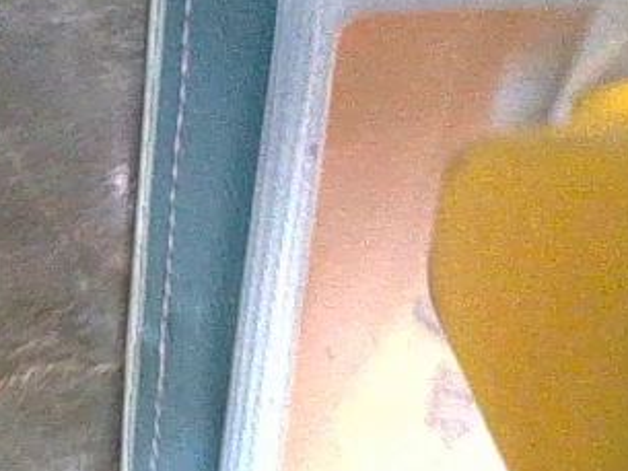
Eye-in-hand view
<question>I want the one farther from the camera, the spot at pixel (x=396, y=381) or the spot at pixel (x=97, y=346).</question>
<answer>The spot at pixel (x=396, y=381)</answer>
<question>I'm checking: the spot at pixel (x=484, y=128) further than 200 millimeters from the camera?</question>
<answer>No</answer>
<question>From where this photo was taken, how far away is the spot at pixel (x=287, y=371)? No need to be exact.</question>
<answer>~109 millimeters</answer>
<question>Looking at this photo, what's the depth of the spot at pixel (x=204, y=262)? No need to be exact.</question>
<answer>~98 millimeters</answer>
